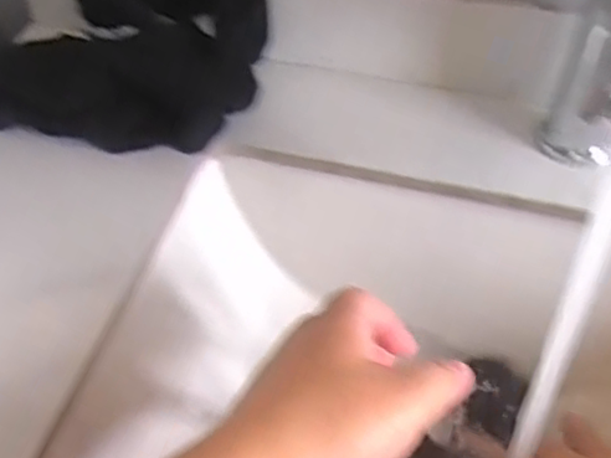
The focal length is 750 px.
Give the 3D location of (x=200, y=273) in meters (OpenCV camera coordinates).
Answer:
(-0.066, 0.028, 0.465)

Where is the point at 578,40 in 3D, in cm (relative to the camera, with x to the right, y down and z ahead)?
(15.4, -10.6, 46.5)

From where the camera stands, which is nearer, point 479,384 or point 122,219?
point 122,219

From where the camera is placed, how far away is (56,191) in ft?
1.487

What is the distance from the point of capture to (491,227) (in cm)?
52.3

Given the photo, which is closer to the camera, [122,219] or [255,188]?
[122,219]

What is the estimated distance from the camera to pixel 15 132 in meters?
0.471

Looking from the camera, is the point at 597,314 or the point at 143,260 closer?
the point at 143,260

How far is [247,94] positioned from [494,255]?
7.87 inches

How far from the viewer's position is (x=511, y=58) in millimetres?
520

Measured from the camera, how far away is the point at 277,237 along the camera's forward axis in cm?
53.0

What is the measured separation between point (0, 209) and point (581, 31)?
1.155 ft

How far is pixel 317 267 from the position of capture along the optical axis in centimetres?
54.3

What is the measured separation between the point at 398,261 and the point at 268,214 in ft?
0.322

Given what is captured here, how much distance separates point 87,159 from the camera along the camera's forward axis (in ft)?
1.539

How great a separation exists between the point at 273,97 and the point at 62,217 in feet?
0.492

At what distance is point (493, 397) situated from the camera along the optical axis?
19.38 inches

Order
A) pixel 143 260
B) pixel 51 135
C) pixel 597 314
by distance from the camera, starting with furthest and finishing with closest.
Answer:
1. pixel 597 314
2. pixel 51 135
3. pixel 143 260

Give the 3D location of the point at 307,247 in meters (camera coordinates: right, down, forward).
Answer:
(0.001, 0.014, 0.537)

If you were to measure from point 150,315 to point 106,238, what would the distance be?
0.191 ft

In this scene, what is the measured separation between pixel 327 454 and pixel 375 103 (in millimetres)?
269

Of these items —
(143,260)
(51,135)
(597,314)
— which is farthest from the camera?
(597,314)

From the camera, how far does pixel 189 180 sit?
471 mm
